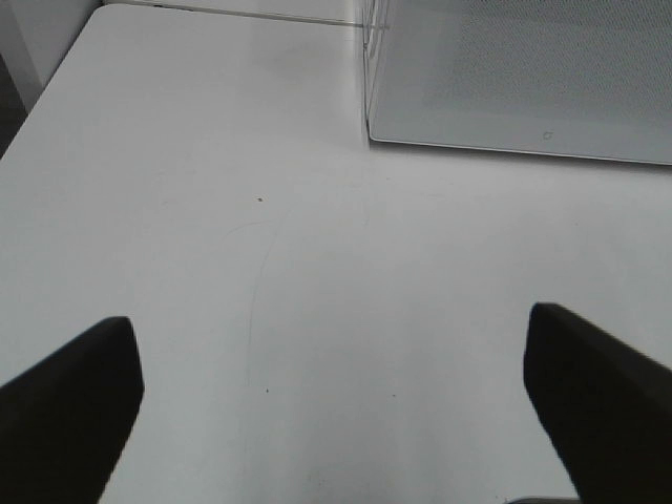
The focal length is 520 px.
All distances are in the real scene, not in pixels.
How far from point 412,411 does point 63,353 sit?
0.998 ft

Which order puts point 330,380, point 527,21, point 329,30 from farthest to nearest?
point 329,30, point 527,21, point 330,380

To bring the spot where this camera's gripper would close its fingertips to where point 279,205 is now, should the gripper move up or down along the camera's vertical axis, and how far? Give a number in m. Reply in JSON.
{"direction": "up", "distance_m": 0.054}

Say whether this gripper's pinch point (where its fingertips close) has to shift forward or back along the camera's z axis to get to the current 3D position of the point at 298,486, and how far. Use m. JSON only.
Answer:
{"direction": "forward", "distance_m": 0.204}

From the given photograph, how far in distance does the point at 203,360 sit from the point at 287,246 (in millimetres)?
125

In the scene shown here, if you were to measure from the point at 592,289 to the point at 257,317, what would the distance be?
28.5 centimetres

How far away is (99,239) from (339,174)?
230 millimetres

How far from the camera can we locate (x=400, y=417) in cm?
36.0

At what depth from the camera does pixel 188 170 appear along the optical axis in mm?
511

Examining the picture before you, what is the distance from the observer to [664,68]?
45.7cm

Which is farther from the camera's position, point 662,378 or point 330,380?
point 330,380

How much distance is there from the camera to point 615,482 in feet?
0.293

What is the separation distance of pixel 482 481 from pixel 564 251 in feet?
0.750

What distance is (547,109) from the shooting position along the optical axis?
497mm

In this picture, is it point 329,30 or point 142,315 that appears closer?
point 142,315

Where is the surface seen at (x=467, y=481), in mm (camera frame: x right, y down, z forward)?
(86, 162, 336)

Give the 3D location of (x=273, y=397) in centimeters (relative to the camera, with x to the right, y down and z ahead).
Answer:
(-4.2, 11.7, 36.3)

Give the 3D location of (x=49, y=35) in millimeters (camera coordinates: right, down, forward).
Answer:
(-332, -227, 612)

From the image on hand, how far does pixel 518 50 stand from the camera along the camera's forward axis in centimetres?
45.0

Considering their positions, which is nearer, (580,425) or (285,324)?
(580,425)

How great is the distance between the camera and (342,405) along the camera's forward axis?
36.3 cm

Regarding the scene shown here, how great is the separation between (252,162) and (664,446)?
18.93 inches

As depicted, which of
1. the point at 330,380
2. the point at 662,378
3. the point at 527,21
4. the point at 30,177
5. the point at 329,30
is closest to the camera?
the point at 662,378

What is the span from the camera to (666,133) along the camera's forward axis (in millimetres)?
514

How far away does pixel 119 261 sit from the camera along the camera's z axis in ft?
1.411

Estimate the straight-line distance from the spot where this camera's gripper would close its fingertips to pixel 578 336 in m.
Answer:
0.052

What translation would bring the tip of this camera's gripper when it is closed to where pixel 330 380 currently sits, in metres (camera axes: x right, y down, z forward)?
(-0.003, 0.078, 0.254)
